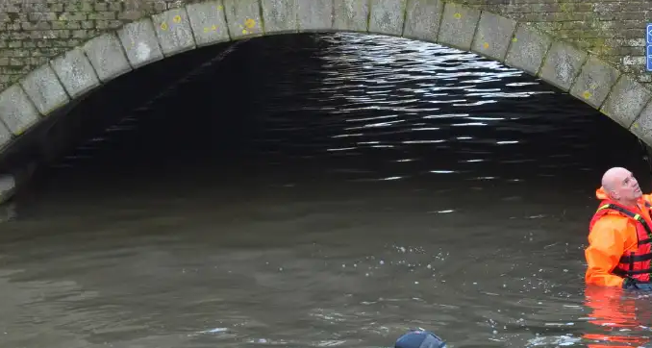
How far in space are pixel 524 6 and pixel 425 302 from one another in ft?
11.1

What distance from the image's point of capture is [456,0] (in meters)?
12.0

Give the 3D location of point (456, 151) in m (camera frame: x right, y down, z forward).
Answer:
(1.46, -0.25, 14.87)

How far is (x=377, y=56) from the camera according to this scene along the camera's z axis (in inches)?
867

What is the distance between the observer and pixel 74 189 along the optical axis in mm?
13917

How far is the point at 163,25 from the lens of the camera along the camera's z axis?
12298 millimetres

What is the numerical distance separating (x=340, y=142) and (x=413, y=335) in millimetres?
8928

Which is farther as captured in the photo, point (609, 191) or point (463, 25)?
point (463, 25)

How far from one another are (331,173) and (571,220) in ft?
10.1

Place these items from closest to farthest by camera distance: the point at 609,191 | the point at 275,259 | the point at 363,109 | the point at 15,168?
the point at 609,191 < the point at 275,259 < the point at 15,168 < the point at 363,109

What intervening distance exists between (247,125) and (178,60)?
12.6 ft

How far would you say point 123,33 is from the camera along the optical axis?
40.5 feet

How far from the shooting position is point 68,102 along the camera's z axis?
41.6 feet

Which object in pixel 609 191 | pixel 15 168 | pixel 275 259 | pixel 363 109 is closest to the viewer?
pixel 609 191

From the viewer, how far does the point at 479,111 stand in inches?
669

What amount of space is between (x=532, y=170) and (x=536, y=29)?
2256 millimetres

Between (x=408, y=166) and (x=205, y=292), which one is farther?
(x=408, y=166)

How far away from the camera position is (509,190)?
42.9 ft

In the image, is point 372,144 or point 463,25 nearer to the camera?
point 463,25

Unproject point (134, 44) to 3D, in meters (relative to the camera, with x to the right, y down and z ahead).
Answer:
(-1.76, -1.19, 12.37)

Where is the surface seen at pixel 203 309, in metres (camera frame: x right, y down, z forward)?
(-0.92, 1.02, 10.11)

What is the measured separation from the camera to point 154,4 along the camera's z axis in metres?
12.3

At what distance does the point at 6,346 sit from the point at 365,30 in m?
4.51
